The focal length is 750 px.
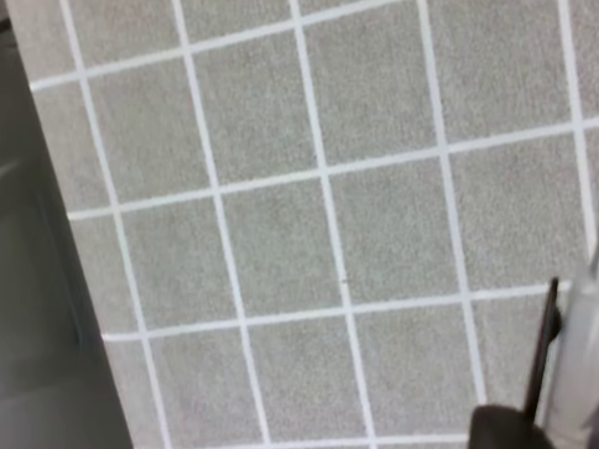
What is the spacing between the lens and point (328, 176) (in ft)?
0.830

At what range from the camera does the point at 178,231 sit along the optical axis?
269 millimetres

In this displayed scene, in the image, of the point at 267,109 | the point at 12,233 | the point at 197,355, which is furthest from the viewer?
the point at 12,233

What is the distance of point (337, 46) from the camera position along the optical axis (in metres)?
0.244

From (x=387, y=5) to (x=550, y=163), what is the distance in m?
0.069

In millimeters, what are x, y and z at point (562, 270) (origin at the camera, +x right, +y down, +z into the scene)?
(82, 14, 241)

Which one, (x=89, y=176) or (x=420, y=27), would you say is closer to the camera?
(x=420, y=27)

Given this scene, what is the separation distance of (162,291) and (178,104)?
0.068 m

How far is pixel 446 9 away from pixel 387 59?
0.87 inches

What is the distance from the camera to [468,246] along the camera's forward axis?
0.807ft

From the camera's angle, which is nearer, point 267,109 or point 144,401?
point 267,109

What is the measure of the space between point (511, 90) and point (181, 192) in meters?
0.114

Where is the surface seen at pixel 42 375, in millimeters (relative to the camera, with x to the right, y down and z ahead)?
(-148, 87, 425)

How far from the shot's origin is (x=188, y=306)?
27.4 cm

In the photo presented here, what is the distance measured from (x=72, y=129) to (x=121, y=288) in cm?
6.1

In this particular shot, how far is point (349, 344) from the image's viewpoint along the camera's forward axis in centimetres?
26.1

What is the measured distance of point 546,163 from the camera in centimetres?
23.6

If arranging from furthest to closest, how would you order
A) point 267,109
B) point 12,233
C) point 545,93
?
point 12,233
point 267,109
point 545,93

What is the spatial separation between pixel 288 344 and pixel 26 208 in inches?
9.84

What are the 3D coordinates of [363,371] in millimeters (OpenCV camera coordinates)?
(22, 51, 262)

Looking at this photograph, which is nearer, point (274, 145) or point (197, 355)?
point (274, 145)

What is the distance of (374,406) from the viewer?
0.263 metres

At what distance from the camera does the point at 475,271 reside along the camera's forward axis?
0.247m
